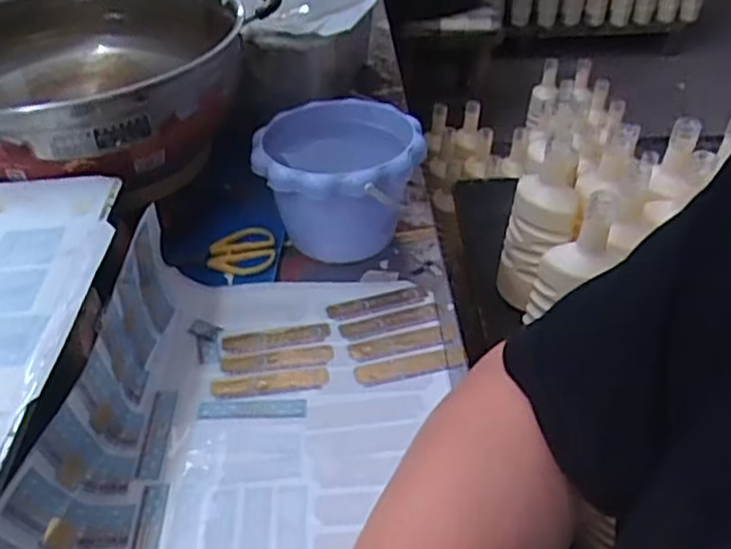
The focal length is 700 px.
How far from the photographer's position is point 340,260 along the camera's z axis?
0.671 metres

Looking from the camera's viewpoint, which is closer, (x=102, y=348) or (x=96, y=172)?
(x=102, y=348)

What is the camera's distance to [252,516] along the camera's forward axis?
46.5 cm

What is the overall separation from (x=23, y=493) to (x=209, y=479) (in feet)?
0.399

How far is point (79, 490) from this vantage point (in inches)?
18.61

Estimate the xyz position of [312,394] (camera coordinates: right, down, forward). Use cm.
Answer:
(-4.2, 9.4, 54.8)

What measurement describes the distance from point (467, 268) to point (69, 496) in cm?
87.2

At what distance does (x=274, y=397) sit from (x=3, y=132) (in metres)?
0.291

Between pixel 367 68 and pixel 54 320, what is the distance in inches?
27.43

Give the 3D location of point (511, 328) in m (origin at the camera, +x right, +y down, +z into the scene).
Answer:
(0.197, 0.073, 0.966)

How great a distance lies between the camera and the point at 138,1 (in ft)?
2.410

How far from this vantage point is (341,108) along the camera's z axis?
67.9cm

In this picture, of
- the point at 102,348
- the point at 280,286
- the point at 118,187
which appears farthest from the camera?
the point at 280,286

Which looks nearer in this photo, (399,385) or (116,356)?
(116,356)

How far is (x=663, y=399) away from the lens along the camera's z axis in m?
0.283

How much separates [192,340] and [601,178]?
571mm

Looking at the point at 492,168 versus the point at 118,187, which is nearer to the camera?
the point at 118,187

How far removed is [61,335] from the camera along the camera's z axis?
1.367ft

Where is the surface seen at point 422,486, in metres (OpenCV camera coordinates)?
(0.024, 0.092, 0.306)

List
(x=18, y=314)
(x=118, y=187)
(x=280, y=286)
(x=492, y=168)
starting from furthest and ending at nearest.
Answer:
(x=492, y=168) → (x=280, y=286) → (x=118, y=187) → (x=18, y=314)

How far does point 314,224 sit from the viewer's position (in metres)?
0.623

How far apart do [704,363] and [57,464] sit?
38.7 cm

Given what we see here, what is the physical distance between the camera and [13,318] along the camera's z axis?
1.414 feet
